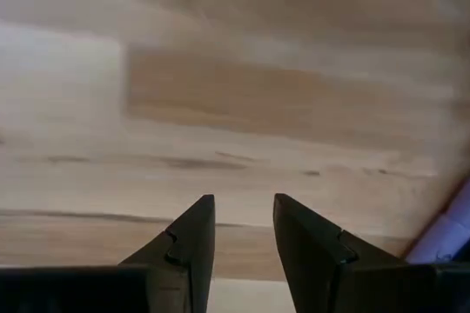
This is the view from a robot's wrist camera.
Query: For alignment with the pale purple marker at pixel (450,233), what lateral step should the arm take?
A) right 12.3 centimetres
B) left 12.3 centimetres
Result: A) right 12.3 centimetres
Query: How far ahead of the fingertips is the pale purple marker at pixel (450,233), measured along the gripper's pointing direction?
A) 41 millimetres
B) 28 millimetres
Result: A) 41 millimetres
